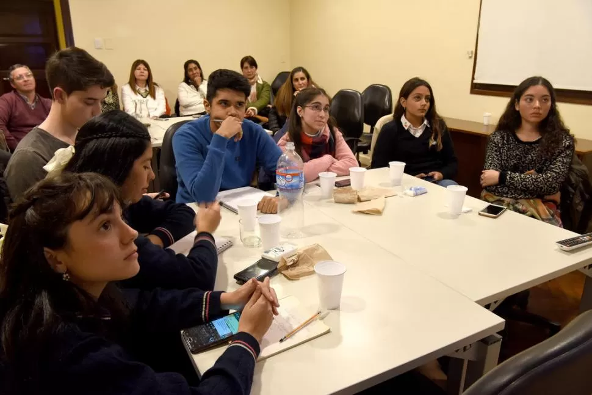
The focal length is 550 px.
> Measure the spiral notebook at (x=189, y=243) for me, longest side. Report lengths in metres. A rough figure will do. Digits only.
0.2
> Give me the range from the camera to the crumpled paper bag at (x=303, y=262). Report lengths in metres. A rough figure will do. Digits only.
1.4
> Work out how long the plastic water bottle at (x=291, y=190) is. Report lengths in metres. A rough figure will do. Digits only.
0.3
> What's the distance to the plastic water bottle at (x=291, y=190) from the camera position, in metres? A rough figure will do. Digits only.
1.7
> What is the distance between the plastic water bottle at (x=291, y=190) and the spiral notebook at (x=189, y=243), measured point to point, in metres? A rough figure will do. Digits only.
0.4
